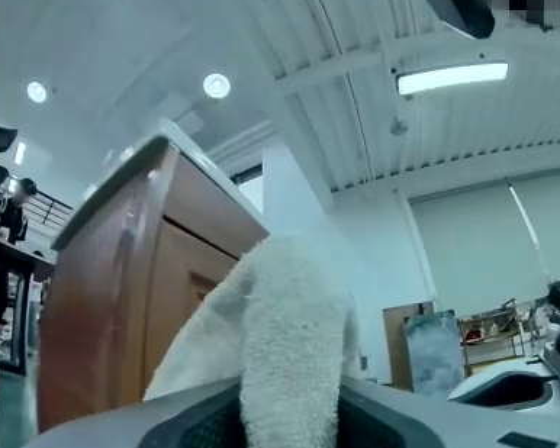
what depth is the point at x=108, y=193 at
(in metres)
about 0.232 metres

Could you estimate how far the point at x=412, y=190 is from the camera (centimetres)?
about 326.6 centimetres

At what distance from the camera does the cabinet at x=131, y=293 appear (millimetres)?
about 125 millimetres

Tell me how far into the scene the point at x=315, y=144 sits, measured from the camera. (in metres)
about 2.947 metres

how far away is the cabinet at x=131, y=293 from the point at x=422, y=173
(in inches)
about 160.3 inches

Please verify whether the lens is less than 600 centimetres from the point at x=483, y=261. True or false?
true

